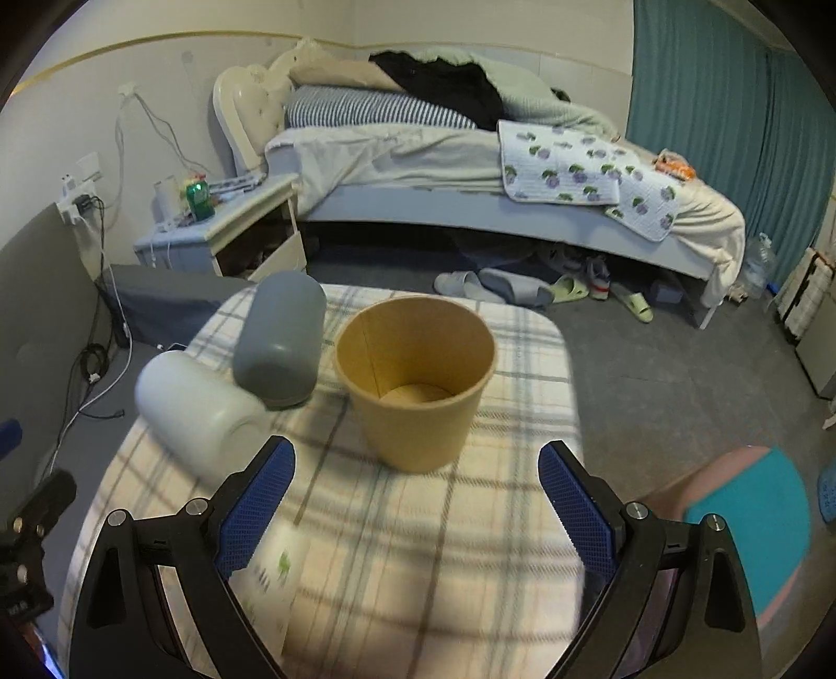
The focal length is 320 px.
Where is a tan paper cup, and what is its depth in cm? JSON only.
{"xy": [413, 361], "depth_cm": 23.6}
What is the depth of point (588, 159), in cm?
80.6
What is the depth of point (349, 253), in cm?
140.3
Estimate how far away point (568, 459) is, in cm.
8.9
